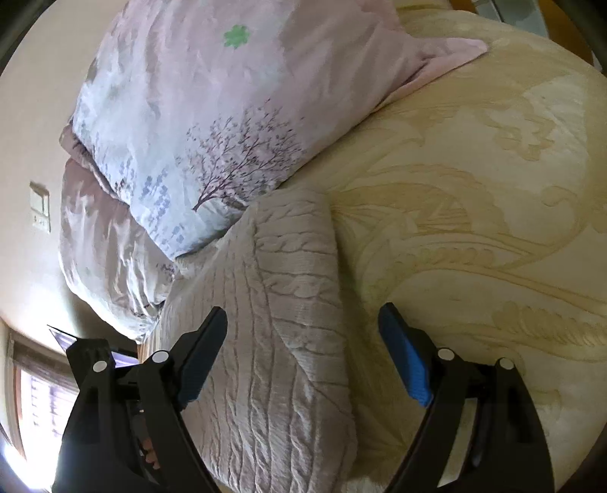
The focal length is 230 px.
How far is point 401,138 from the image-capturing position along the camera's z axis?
145 mm

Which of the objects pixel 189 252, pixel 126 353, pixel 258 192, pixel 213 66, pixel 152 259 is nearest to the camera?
pixel 213 66

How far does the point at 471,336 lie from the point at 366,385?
59mm

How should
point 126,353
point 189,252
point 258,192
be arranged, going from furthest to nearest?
point 126,353
point 189,252
point 258,192

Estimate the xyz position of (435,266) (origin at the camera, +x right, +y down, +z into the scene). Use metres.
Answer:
(0.066, 0.010, 0.103)

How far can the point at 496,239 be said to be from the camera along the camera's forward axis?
83 millimetres

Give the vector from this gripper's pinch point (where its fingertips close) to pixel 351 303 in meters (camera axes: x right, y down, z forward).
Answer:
(0.027, -0.004, 0.002)

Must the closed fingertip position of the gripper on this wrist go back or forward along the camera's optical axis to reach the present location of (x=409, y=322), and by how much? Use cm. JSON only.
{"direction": "back", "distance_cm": 2.6}

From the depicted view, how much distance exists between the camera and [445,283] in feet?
0.317

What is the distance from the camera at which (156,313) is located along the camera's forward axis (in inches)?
17.72

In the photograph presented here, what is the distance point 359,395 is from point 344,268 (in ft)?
0.253

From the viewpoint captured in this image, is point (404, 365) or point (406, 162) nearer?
point (404, 365)

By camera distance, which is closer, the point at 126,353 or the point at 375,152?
the point at 375,152

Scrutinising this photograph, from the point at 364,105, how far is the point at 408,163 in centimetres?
6.7

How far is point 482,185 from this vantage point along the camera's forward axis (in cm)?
9.4

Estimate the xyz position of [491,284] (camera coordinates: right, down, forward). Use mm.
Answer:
(84, 17, 79)

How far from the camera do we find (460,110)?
0.369 feet

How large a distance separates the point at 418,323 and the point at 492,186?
0.082 m

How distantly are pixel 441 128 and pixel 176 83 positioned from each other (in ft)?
0.693

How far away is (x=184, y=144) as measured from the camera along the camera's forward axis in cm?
17.8

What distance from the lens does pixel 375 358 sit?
108 mm

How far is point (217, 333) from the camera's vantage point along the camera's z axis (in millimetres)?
103

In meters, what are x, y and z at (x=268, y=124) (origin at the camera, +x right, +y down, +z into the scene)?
(-0.027, -0.095, 0.164)

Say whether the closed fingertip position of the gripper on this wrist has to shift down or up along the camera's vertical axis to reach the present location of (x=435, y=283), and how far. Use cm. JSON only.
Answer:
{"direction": "up", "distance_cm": 1.9}

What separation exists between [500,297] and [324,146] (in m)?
0.173

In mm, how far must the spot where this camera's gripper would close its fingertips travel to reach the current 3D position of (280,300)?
15
